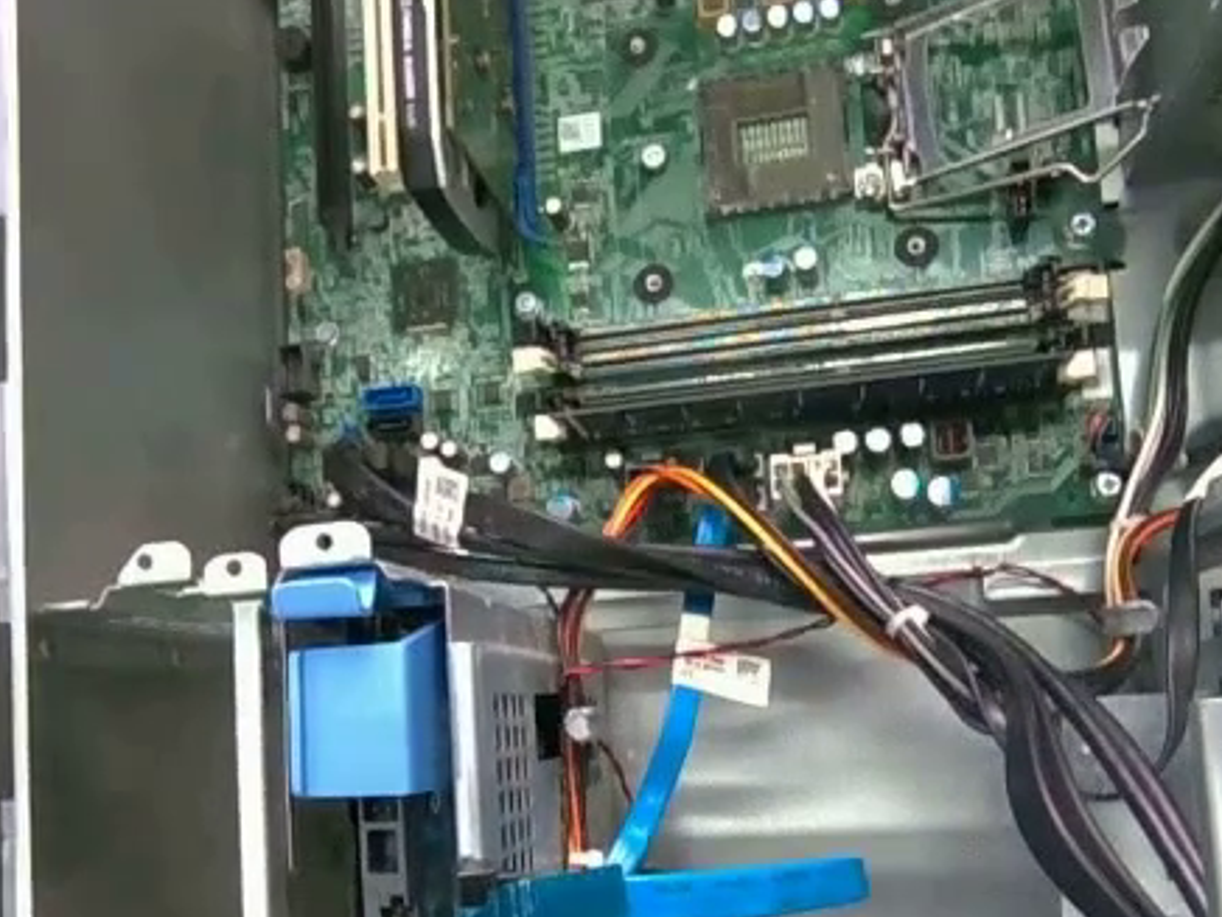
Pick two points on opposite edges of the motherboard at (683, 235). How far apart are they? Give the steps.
True span: about 24.9 cm
Endpoints: (287, 235), (1116, 235)
Span in pixels = 1116 - 287 = 829 px
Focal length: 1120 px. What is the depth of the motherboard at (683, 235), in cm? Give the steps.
Depth = focal length * true span / span in pixels = 1120 * 24.9 / 829 = 33.6 cm
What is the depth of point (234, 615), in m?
0.223
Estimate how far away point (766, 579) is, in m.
0.268
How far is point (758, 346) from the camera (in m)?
0.313
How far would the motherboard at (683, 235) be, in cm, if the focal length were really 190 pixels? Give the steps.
Depth = focal length * true span / span in pixels = 190 * 24.9 / 829 = 5.7 cm
